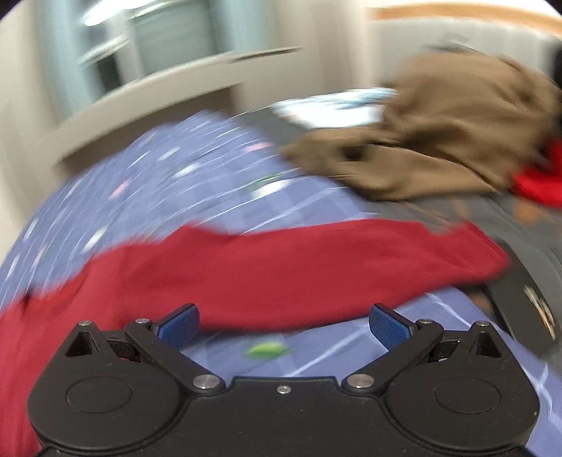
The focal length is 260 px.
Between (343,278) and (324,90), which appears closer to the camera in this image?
(343,278)

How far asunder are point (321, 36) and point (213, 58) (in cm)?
96.1

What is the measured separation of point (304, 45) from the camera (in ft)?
4.816

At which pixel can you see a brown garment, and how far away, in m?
(439,134), 0.399 m

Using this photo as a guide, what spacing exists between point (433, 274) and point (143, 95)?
1744mm

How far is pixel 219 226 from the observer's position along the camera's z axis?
34.0 centimetres

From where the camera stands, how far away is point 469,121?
0.345 m

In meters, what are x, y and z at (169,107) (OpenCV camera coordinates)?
(-0.767, -0.894, 1.459)

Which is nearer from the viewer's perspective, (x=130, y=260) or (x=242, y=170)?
(x=130, y=260)

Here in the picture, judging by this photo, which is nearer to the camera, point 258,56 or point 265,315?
point 265,315

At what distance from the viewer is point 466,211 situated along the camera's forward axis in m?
0.326

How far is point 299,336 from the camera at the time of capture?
19.7cm

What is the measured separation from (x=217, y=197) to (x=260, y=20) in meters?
2.104

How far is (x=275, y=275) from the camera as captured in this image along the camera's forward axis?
0.789 feet

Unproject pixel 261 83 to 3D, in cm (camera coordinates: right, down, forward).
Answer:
(-15.5, -106.8, 153.6)

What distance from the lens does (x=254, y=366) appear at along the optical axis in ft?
0.595

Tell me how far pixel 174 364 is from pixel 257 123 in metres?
0.998

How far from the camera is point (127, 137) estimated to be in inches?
56.87
